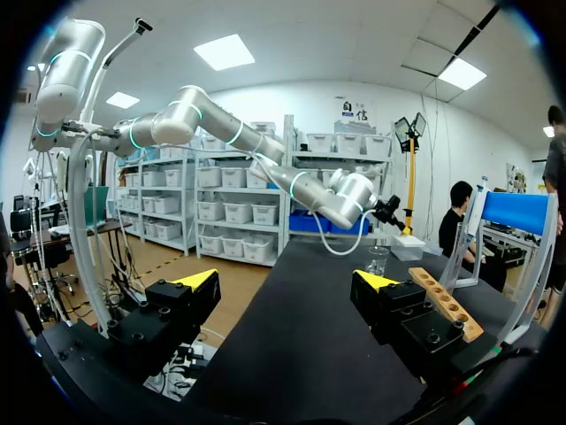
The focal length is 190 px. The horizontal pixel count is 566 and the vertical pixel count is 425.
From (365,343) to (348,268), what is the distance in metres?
0.319

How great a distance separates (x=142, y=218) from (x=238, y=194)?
1975 mm

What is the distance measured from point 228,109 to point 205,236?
196.4cm

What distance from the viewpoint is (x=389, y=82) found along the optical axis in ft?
6.460

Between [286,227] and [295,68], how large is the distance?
211.7cm

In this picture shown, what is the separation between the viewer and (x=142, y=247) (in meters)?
2.288

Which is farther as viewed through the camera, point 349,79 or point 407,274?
point 349,79

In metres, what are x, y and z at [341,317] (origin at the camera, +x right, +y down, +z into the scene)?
(0.106, 0.213, 0.303)

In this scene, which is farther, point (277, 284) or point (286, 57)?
point (286, 57)

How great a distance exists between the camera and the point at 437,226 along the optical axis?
6.755ft

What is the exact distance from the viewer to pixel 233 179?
2114 millimetres

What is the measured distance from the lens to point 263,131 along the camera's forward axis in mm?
2055

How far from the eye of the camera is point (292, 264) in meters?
0.570

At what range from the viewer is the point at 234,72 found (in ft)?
6.941

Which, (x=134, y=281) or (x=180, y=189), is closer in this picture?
(x=134, y=281)

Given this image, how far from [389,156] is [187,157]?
2.569m

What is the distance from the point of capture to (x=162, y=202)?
7.816 feet

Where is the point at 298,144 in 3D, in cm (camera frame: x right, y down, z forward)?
(15.4, -81.3, 235.2)

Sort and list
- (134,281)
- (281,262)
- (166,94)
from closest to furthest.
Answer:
(281,262) → (134,281) → (166,94)

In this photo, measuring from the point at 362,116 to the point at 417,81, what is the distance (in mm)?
1098

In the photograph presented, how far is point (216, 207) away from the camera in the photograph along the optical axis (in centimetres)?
216.3

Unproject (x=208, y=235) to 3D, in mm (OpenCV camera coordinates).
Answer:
(-1041, 384, 2308)

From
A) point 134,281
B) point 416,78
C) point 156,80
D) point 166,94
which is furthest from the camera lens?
point 166,94
